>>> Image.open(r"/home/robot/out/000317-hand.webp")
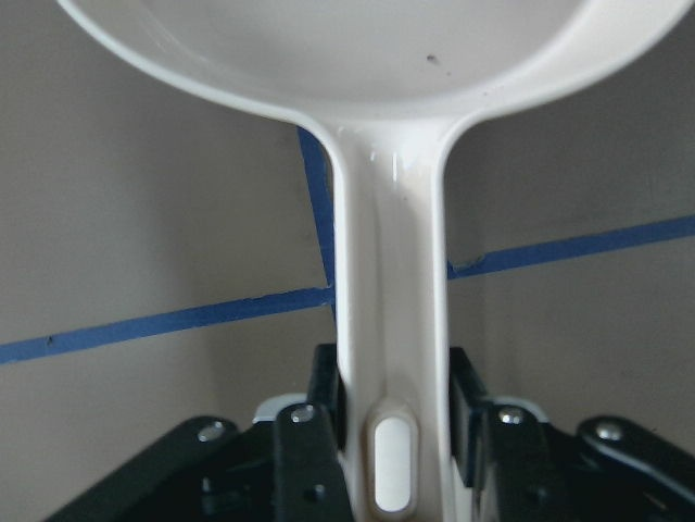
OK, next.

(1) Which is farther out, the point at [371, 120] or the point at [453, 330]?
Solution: The point at [453, 330].
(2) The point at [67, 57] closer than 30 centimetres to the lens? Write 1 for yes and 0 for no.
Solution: 1
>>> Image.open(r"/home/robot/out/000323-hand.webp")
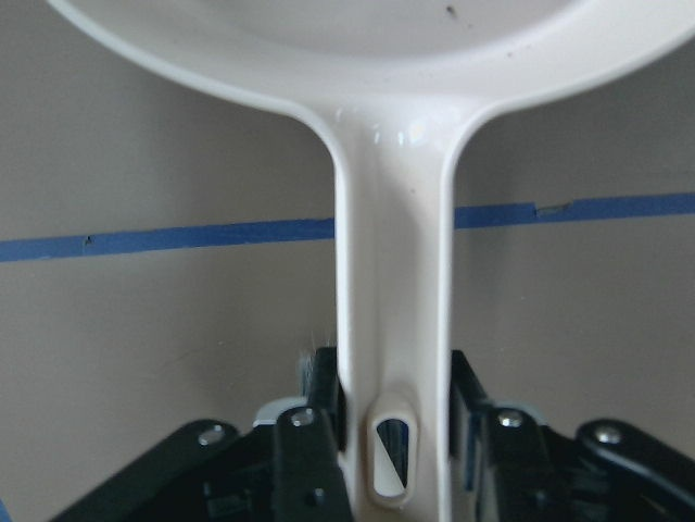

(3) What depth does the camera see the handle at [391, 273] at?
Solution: 14 centimetres.
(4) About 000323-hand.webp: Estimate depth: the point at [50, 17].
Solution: 18 centimetres.
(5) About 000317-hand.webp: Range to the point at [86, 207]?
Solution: 22 centimetres.
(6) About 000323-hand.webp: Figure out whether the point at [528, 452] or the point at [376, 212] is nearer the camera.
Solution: The point at [528, 452].
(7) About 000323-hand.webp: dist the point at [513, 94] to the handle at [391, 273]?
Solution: 7 centimetres.
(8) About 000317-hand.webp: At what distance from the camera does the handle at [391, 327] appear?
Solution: 15 centimetres.
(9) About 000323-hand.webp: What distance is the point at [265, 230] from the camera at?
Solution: 21 centimetres.
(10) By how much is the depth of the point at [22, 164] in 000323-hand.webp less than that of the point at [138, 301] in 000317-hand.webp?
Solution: 3 centimetres.
